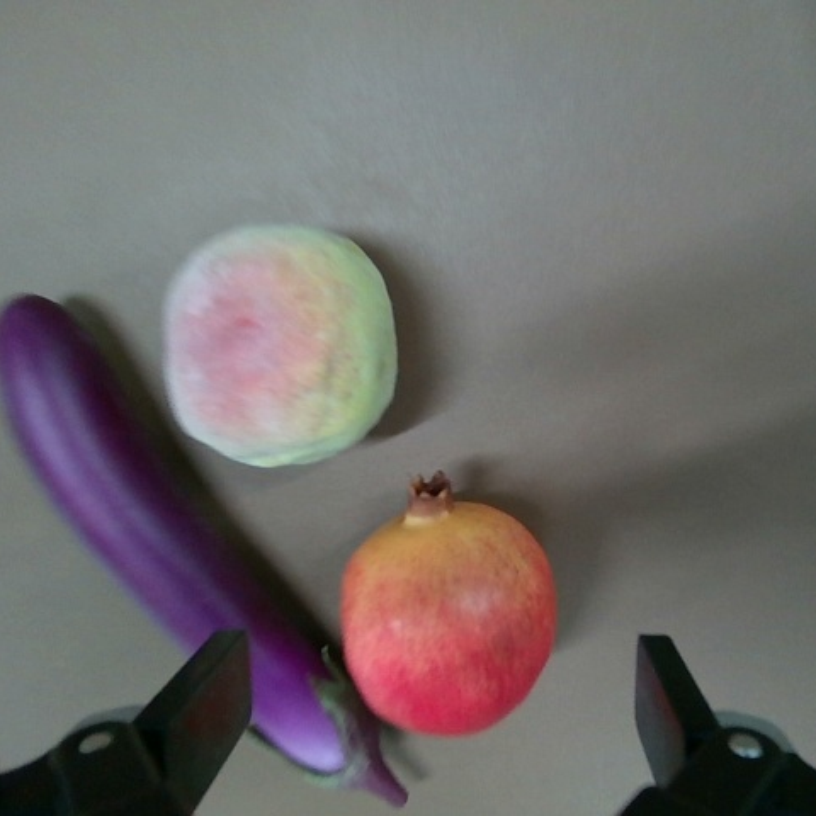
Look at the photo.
If I'm looking through this camera, how far away is the eggplant, in millimeters? Answer: 238
How wide is the pomegranate at column 447, row 590, for grasping purposes, in millimeters? Answer: 72
Where along the depth axis is the pomegranate at column 447, row 590, counting from the camera, in millimeters? Answer: 198
